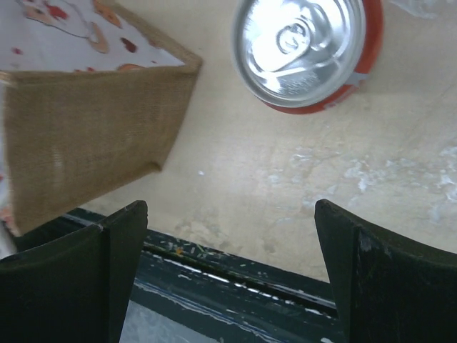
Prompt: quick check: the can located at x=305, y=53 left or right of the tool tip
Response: Right for the can located at x=305, y=53.

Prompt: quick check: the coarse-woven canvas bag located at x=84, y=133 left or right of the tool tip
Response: Left for the coarse-woven canvas bag located at x=84, y=133.

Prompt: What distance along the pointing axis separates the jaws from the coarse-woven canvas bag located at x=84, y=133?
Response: 6.8 centimetres or so.

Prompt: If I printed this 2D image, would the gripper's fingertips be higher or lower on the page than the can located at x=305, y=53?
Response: The gripper's fingertips are lower in the 2D image.

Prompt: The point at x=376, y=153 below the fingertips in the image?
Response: No.

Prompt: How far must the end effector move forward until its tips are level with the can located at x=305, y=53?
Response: 2.5 centimetres.

